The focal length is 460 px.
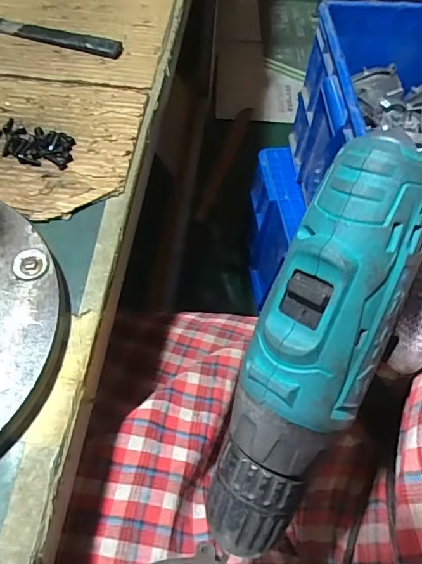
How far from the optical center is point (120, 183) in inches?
13.07

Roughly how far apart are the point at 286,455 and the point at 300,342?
1.88 inches

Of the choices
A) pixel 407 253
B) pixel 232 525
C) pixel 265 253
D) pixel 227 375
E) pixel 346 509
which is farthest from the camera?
pixel 265 253

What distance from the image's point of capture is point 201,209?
1.220 m

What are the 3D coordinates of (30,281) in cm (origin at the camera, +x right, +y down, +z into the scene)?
(-10.6, -0.1, 26.8)

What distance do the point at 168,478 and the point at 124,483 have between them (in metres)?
0.028

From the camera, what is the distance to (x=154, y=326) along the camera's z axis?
433 millimetres

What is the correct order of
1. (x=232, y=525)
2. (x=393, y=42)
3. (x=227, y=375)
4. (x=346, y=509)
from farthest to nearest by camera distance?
(x=393, y=42), (x=227, y=375), (x=346, y=509), (x=232, y=525)

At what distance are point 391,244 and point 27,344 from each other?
0.621 ft

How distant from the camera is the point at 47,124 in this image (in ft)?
1.183

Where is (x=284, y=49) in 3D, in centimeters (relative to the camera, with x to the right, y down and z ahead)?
(27.0, -85.8, 167.0)

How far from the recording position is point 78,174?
335mm

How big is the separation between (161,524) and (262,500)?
0.116 m

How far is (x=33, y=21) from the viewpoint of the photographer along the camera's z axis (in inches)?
17.02

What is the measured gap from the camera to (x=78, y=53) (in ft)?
1.342

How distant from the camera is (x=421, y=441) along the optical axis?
7.90 inches

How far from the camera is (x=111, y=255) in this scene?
11.95 inches

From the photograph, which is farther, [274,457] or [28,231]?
[28,231]

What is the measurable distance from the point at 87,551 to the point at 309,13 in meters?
2.134

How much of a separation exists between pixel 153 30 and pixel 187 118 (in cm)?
82.3

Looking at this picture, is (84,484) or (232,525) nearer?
(232,525)

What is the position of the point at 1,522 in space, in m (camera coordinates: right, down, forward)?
(-0.099, 0.113, 0.224)
